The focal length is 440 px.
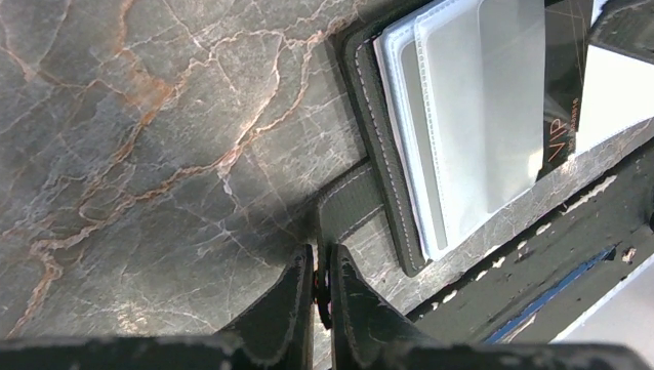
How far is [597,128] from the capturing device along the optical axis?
0.192 metres

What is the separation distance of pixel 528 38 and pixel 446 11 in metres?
0.038

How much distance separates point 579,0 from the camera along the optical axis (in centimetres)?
15.1

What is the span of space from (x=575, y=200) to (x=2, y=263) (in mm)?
253

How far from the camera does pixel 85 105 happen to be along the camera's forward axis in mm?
99

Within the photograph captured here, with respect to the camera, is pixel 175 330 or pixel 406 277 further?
pixel 406 277

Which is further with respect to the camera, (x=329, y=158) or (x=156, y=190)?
(x=329, y=158)

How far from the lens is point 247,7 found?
0.109m

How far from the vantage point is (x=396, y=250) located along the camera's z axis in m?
0.174

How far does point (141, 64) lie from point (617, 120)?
19.7cm

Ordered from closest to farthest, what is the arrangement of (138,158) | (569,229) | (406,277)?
1. (138,158)
2. (406,277)
3. (569,229)

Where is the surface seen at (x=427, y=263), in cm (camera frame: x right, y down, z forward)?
(4.1, 3.2, 17.9)

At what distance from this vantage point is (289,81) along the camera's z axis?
12.2 centimetres

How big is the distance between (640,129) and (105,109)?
0.266m

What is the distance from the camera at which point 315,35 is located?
12.1 cm

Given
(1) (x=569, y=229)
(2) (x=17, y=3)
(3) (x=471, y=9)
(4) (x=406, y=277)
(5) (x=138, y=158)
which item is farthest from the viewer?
(1) (x=569, y=229)

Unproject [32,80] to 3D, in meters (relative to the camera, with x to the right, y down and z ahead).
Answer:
(-0.061, -0.022, 0.092)

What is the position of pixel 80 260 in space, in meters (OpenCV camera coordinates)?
(-0.063, 0.019, 0.112)

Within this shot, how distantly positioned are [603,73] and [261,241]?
0.487 ft

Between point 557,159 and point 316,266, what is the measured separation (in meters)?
0.124

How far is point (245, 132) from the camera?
12.2cm

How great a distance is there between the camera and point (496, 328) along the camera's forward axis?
251 millimetres
